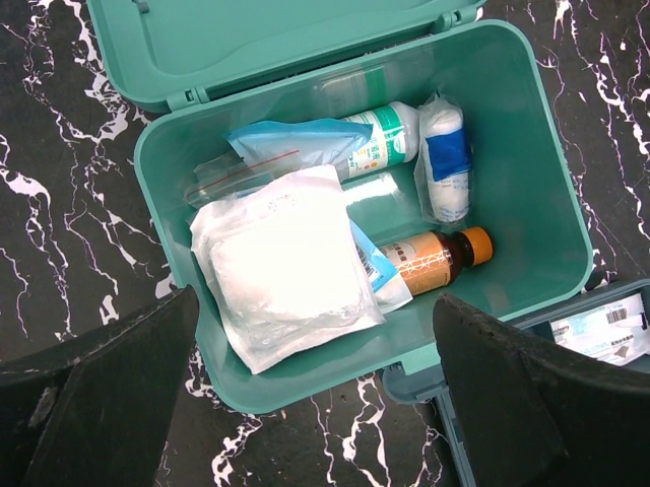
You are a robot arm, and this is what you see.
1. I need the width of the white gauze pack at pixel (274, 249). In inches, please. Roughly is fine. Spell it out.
three inches
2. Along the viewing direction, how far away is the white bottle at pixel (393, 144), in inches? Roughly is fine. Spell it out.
eleven inches
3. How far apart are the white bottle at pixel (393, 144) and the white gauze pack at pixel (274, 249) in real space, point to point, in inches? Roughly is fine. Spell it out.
five inches
